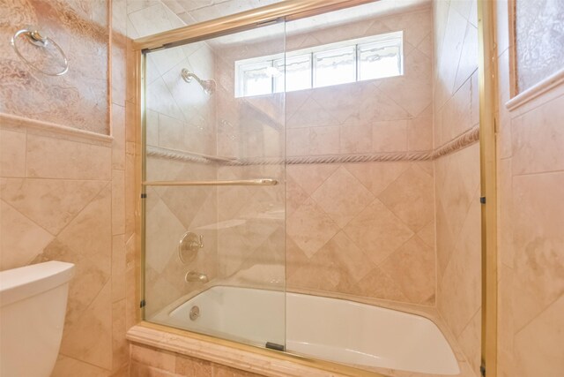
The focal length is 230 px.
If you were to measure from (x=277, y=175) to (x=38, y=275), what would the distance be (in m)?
0.92

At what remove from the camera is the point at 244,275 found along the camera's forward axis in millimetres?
1333

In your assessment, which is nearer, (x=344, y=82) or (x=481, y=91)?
(x=481, y=91)

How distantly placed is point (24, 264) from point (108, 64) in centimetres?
88

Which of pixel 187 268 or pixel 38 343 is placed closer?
pixel 38 343

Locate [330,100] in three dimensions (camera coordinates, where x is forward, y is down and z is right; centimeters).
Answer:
(161, -63, 35)

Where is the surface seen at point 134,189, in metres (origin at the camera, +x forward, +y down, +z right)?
(1.17, 0.00, -0.76)

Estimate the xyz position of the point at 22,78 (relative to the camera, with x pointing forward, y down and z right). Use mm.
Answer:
(771, -374, -882)

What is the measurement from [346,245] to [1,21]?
71.8 inches

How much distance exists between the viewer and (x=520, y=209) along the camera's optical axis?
59 centimetres

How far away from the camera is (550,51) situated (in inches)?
19.8

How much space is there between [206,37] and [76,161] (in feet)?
2.71

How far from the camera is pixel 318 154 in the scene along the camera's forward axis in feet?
5.34

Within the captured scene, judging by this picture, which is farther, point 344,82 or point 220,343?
point 344,82

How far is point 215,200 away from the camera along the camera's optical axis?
138 centimetres

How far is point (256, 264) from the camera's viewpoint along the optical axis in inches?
50.5

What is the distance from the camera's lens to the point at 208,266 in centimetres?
138

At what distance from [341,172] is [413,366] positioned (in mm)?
1118

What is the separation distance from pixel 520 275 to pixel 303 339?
1.26 metres

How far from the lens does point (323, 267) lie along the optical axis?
1.61 metres

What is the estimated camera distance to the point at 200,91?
1.37 metres

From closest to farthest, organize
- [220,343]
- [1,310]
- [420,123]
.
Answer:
1. [1,310]
2. [220,343]
3. [420,123]

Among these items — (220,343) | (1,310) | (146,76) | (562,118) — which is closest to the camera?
(562,118)
